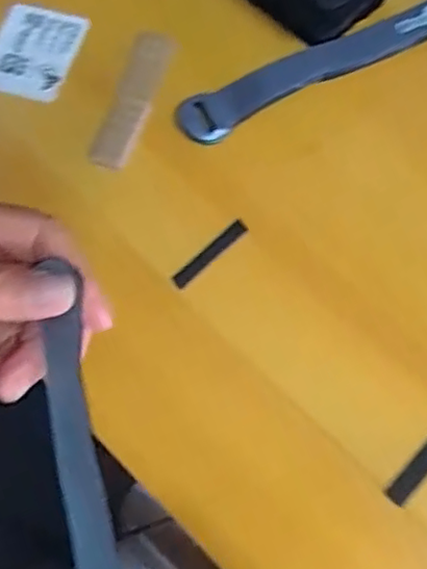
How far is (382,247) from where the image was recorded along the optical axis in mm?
309

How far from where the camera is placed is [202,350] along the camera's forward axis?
1.008 ft

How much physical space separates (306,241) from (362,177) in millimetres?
47

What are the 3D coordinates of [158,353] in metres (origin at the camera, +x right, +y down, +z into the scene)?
(-0.026, 0.033, 0.307)

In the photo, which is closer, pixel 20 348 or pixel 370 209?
pixel 20 348

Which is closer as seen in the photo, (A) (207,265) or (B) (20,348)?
(B) (20,348)

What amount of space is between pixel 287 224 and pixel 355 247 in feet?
0.123

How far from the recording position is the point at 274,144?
33.5 centimetres

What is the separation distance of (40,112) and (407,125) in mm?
327

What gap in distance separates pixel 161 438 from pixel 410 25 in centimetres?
26.0

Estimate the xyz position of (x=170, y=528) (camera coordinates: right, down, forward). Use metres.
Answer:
(-0.019, 0.111, 0.286)

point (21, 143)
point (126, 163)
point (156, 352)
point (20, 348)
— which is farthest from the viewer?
point (21, 143)

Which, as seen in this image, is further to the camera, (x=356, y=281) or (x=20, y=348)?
(x=356, y=281)

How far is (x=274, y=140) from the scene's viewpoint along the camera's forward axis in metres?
0.335

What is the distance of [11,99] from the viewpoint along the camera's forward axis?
20.46 inches

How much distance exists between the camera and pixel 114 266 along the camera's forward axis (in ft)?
1.047

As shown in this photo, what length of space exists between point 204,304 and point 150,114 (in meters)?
0.113

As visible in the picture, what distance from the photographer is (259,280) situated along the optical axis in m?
0.315

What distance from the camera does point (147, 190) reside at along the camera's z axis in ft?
1.098

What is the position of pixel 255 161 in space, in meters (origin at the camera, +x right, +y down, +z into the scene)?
(0.023, -0.067, 0.333)

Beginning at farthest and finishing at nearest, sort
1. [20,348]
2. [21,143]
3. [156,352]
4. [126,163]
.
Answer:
[21,143], [126,163], [156,352], [20,348]

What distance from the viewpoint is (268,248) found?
0.319 metres

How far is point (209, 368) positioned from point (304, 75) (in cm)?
16.4
